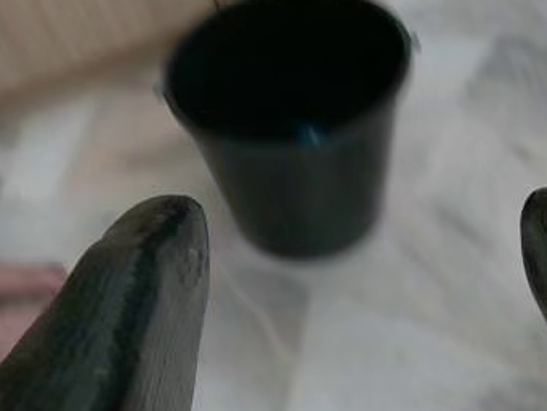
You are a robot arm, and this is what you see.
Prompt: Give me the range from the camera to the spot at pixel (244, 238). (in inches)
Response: 37.5 in

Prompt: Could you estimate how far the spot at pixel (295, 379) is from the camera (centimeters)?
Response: 81.3 cm

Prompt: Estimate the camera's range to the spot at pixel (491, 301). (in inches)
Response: 33.2 in

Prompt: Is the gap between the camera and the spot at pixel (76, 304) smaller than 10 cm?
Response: Yes

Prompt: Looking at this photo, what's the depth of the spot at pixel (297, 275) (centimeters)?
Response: 90.7 cm

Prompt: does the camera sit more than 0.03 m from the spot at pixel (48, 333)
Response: Yes

